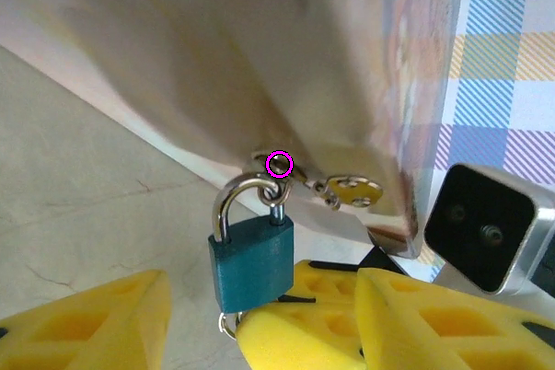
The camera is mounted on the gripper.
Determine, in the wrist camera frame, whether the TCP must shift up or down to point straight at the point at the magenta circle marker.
Up.
